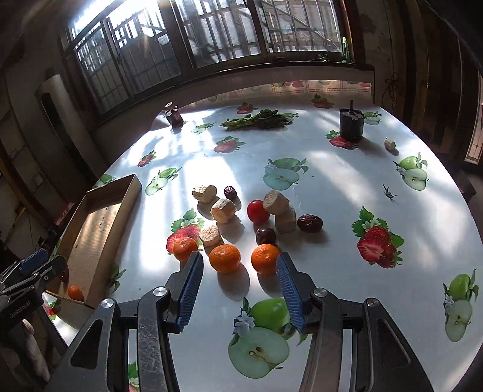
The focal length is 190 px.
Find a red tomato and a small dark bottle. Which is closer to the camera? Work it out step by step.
Red tomato: at (255, 211), depth ≈ 23.3 cm
Small dark bottle: at (351, 127), depth ≈ 31.4 cm
Comparison: 23.3 < 31.4
Closer: red tomato
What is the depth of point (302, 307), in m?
0.068
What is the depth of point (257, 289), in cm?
18.9
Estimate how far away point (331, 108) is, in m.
0.473
